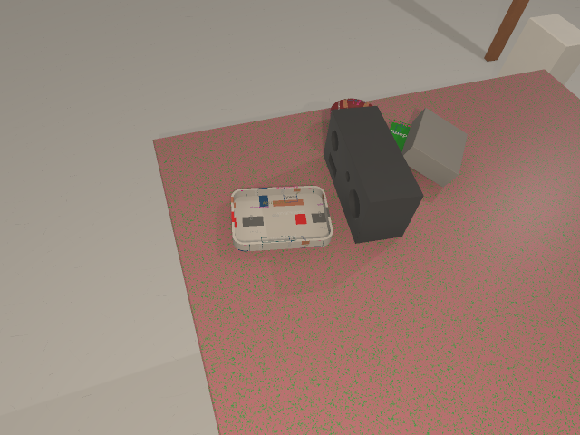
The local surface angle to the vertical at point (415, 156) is 0 deg.
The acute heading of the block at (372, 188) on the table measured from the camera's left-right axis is 78 deg.
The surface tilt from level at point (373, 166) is 0 deg.
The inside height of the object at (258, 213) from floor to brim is 0.5 inches.
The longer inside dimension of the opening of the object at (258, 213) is 5.1 inches.
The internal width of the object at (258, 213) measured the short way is 3.5 inches.
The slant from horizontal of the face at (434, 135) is 18 deg.
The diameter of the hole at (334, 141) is 1.3 inches.
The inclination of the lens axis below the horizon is 54 deg.
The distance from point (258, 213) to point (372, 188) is 6.6 inches.
